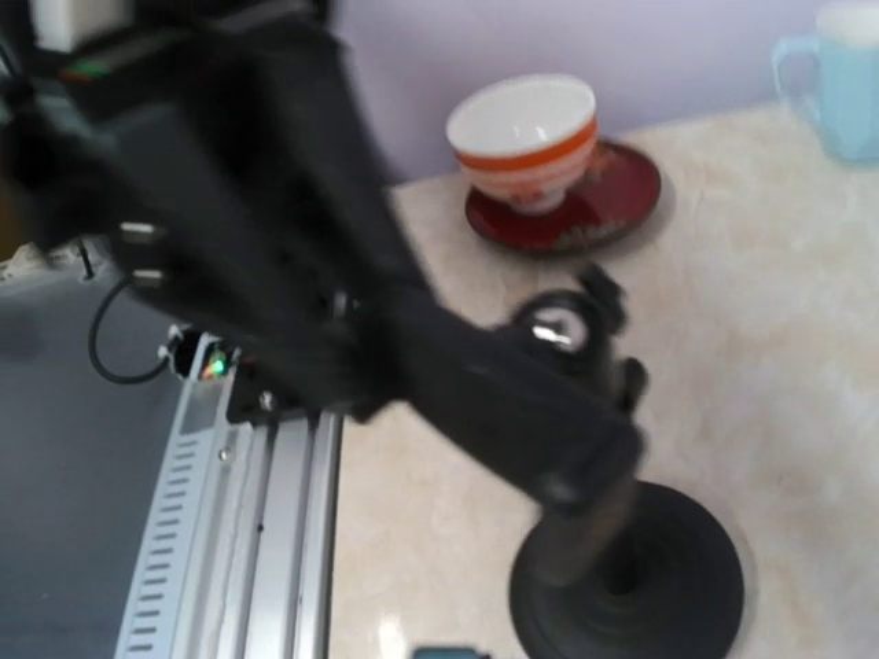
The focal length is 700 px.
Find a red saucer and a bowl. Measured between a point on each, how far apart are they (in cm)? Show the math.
Red saucer: at (614, 198), depth ≈ 54.9 cm
Bowl: at (517, 133), depth ≈ 56.6 cm
Difference in the image plane ≈ 9.5 cm
Depth difference = 56.6 - 54.9 = 1.7 cm
Straight-line distance = √(difference in the image plane² + depth difference²) = √(9.5² + 1.7²) = 9.7 cm
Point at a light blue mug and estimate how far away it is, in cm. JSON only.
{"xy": [841, 106], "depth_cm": 47.9}
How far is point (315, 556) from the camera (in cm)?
38.9
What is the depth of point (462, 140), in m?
0.536
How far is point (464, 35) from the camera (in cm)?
60.8
